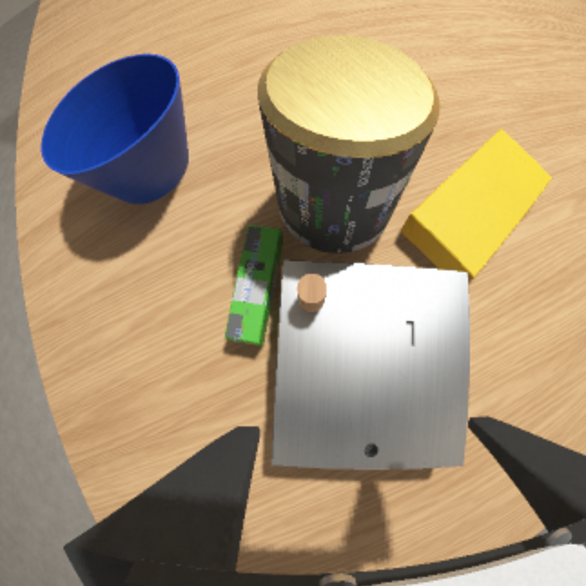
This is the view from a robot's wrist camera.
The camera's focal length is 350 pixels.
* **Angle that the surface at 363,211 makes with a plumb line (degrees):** 0°
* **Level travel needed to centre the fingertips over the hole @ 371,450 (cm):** 2.4 cm
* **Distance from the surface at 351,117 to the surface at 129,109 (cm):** 19.4 cm
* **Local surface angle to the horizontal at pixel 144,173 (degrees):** 77°
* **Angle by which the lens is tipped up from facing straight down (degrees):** 14°
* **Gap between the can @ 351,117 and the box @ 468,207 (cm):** 0.9 cm
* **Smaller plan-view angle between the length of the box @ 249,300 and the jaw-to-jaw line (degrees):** 80°
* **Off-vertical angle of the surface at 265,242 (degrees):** 89°
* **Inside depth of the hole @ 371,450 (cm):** 1.3 cm
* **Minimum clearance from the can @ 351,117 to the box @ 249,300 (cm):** 0.6 cm
